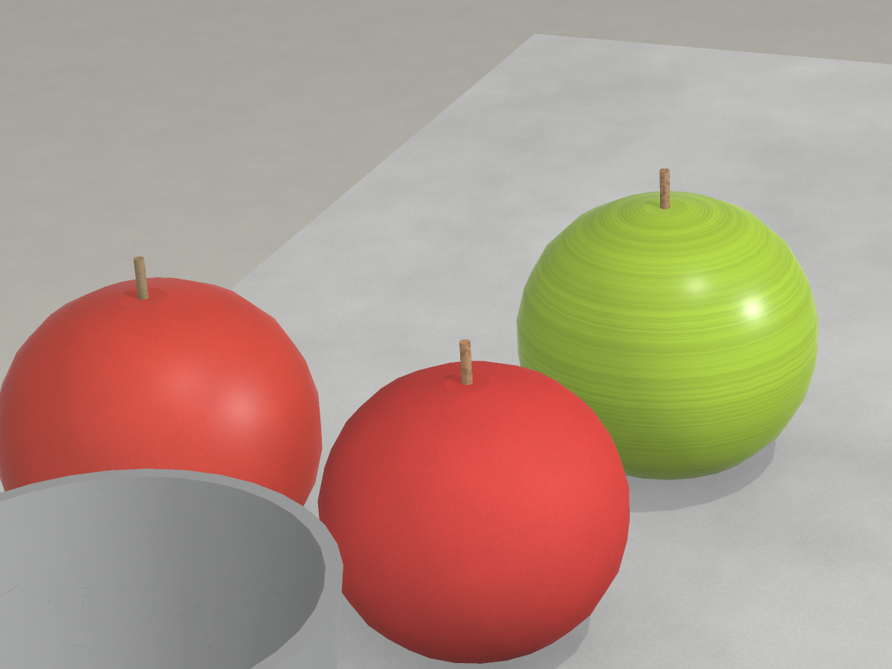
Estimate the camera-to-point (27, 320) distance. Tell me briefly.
Along the camera's viewing axis, point (27, 320) is 2835 mm out.
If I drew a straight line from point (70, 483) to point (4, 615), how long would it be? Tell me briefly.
Point (4, 615) lies at a distance from point (70, 483) of about 27 mm.
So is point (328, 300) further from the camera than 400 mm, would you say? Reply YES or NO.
YES.
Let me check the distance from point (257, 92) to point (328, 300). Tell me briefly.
distance from point (257, 92) to point (328, 300) is roughly 2857 mm
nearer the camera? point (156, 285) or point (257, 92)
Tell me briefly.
Weighing point (156, 285) against point (257, 92) for camera distance, the nearer is point (156, 285).
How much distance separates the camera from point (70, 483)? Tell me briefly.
Measured from the camera, point (70, 483) is 423 mm away.
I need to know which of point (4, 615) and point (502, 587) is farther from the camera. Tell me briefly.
Checking point (4, 615) against point (502, 587), the farther from the camera turns out to be point (502, 587).
